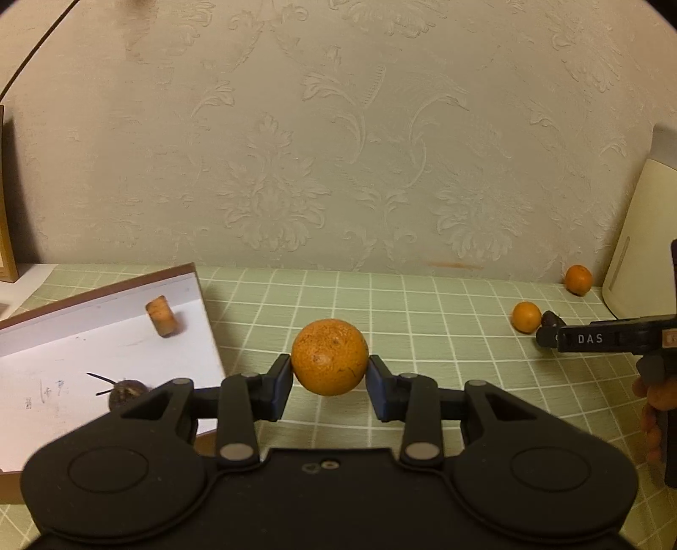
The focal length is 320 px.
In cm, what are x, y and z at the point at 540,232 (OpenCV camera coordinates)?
(27.9, -7.5, 35.0)

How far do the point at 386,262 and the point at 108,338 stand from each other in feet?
1.115

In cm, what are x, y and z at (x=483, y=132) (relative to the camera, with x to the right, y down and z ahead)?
(17.3, -17.8, 29.8)

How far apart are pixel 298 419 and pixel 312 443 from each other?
23mm

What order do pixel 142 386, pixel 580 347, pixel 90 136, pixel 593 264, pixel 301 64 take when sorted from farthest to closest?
pixel 593 264, pixel 90 136, pixel 301 64, pixel 142 386, pixel 580 347

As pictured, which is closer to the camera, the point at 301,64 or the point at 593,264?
the point at 301,64

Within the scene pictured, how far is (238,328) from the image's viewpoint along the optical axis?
11.57 inches

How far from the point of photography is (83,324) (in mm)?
268

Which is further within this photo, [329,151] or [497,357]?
[329,151]

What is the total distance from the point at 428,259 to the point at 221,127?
30.3cm

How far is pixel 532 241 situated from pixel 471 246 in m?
0.092

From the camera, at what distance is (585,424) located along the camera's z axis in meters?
0.179

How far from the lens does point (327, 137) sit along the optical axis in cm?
32.2

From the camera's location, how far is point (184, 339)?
0.902ft

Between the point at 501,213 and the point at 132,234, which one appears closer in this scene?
the point at 501,213

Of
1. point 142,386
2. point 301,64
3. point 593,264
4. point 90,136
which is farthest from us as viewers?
point 593,264

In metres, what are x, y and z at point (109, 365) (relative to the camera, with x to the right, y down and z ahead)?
(-0.209, 0.073, 0.236)

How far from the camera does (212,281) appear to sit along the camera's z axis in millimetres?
363

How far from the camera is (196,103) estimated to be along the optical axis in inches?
11.94

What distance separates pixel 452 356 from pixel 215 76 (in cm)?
39.0

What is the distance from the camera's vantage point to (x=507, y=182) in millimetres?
324

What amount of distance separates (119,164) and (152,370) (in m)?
0.303

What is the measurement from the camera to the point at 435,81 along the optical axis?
274 mm
